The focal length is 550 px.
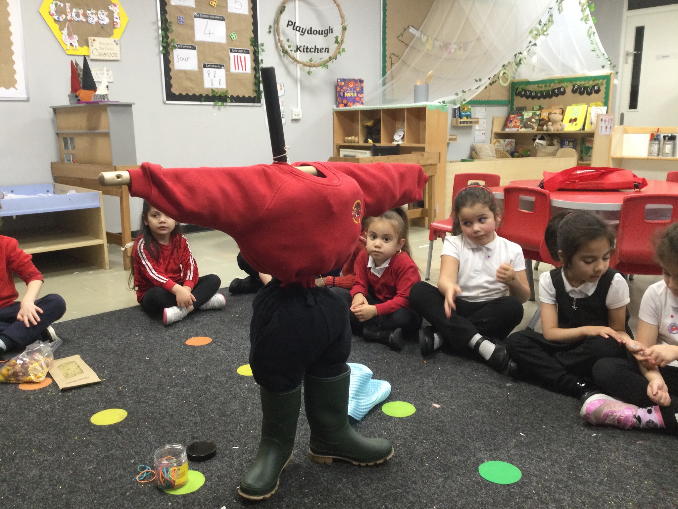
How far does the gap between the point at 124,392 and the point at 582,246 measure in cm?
149

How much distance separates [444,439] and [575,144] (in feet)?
17.3

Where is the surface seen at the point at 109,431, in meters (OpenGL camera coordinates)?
(-0.63, -0.48, -1.51)

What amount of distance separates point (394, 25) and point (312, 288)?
4.87m

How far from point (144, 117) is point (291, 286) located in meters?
3.47

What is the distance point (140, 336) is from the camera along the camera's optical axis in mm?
2244

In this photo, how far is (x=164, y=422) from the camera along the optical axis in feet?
5.12

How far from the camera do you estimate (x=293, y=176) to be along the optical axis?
1.05 m

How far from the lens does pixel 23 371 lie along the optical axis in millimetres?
1832

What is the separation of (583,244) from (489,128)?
5.11 m

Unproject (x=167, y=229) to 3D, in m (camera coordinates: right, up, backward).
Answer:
(-0.79, 0.11, -2.53)

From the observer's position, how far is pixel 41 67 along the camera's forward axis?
11.9ft

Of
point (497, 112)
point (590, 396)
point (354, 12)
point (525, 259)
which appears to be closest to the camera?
point (590, 396)

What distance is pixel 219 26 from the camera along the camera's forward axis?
434cm

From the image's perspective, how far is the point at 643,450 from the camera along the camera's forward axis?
1.40 meters

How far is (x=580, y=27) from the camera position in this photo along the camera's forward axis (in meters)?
4.76

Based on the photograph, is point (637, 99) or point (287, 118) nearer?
point (287, 118)

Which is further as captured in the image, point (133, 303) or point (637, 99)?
point (637, 99)

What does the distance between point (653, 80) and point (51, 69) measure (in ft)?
20.4

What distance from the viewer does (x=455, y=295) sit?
78.6 inches

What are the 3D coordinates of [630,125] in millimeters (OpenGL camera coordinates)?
(3557, 1576, -6711)

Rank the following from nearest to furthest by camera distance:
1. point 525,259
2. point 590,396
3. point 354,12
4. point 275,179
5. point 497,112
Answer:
point 275,179
point 590,396
point 525,259
point 354,12
point 497,112
